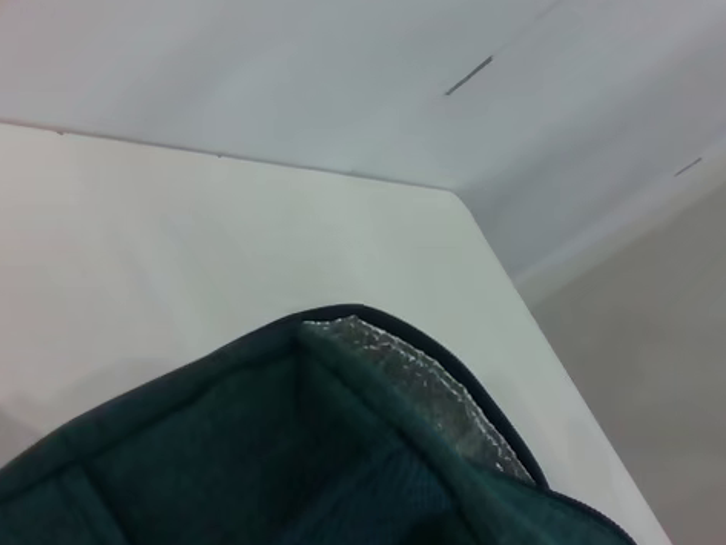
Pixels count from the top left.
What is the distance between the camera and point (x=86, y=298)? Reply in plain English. Estimated at 443 mm.
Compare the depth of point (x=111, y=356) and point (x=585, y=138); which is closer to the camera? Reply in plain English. Point (x=111, y=356), by the look of it.
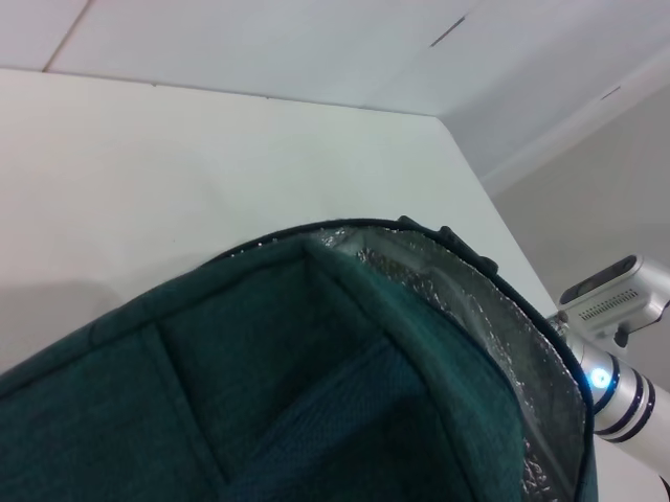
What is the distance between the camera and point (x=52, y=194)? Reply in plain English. Estimated at 366 mm.
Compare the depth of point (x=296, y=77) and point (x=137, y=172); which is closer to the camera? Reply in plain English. Point (x=137, y=172), by the look of it.
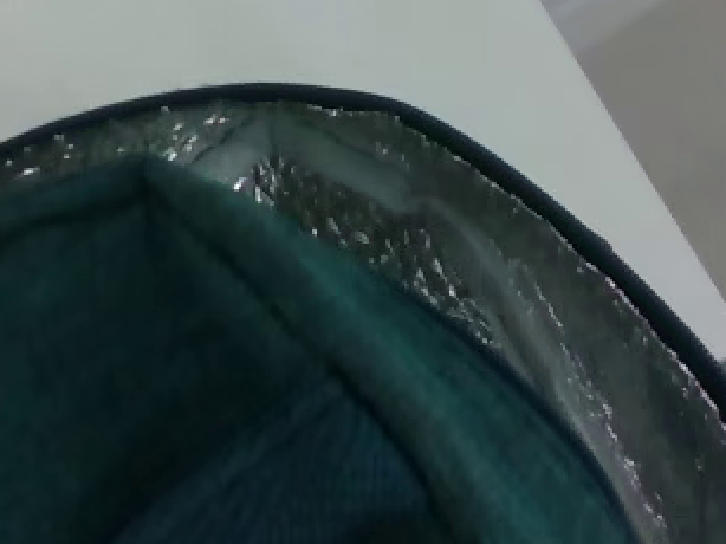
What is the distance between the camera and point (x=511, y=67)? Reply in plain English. Estimated at 810 mm.
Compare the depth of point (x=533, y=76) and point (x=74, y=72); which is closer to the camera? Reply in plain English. Point (x=74, y=72), by the look of it.
